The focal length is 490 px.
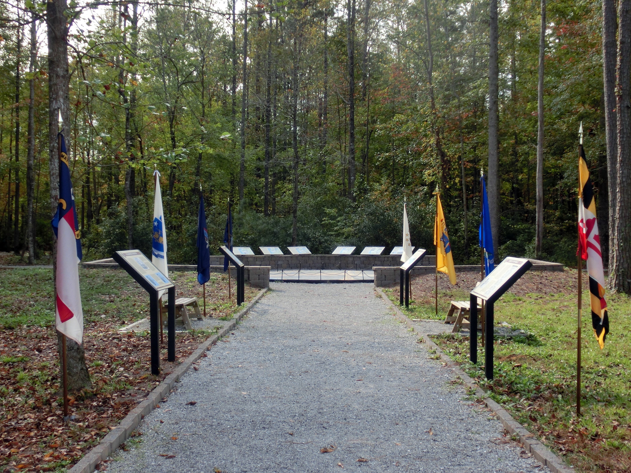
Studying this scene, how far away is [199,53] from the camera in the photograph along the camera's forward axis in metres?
22.4

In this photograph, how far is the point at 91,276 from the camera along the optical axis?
46.5 ft

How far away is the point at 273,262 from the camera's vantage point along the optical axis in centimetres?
1829

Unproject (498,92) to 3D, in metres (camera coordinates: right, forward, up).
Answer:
(8.27, 21.98, 6.52)

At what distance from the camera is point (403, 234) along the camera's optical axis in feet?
51.0

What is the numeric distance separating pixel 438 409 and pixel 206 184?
75.7 feet

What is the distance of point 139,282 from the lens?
5430 millimetres

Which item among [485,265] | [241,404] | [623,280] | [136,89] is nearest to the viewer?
[241,404]

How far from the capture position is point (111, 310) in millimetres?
9761

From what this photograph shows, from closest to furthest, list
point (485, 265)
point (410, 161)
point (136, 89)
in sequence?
point (485, 265), point (136, 89), point (410, 161)

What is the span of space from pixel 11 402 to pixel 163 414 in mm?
1464

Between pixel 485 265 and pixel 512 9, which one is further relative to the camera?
pixel 512 9

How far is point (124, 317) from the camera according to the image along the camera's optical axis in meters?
9.09

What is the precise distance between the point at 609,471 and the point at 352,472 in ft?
5.53

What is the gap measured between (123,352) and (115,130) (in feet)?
53.9

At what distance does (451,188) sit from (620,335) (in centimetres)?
1750

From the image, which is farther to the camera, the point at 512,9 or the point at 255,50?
the point at 255,50

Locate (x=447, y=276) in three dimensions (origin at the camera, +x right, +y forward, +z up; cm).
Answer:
(407, 1508, -124)

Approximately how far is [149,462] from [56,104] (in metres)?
3.36

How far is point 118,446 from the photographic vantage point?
379cm

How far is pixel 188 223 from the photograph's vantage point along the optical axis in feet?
74.8

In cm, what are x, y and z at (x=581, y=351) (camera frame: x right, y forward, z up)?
(342, 624, -148)

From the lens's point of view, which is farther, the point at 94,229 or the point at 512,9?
the point at 94,229
